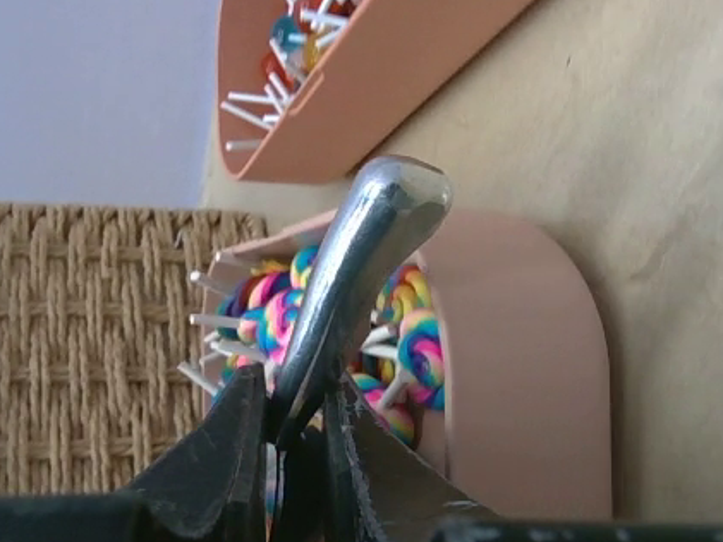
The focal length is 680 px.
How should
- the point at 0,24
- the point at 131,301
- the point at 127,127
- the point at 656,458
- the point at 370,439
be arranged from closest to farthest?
the point at 370,439 < the point at 656,458 < the point at 131,301 < the point at 0,24 < the point at 127,127

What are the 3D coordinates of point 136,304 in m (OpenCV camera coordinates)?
(-0.102, 0.015, 0.299)

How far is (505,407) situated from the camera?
0.392ft

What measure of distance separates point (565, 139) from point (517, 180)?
18 millimetres

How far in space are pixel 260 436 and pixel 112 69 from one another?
430 millimetres

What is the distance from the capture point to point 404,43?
170 mm

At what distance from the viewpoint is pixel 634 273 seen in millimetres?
138

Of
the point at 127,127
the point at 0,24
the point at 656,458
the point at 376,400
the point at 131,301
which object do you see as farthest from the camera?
the point at 127,127

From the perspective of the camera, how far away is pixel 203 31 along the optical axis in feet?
1.558

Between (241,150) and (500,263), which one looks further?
(241,150)

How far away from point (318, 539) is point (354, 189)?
0.068 m

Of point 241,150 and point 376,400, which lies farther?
point 241,150

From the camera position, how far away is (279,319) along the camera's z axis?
20.3 centimetres

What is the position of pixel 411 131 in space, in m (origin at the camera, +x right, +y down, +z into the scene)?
(0.015, -0.044, 0.219)

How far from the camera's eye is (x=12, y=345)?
0.882 ft

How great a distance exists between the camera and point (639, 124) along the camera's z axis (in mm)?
139

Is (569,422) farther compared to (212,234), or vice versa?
(212,234)

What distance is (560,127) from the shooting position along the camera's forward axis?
15.9 centimetres

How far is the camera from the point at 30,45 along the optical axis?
1.447ft

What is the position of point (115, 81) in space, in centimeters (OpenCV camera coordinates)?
(-17.5, -13.5, 47.3)

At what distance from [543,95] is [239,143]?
0.140 meters

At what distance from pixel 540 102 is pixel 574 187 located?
0.083ft
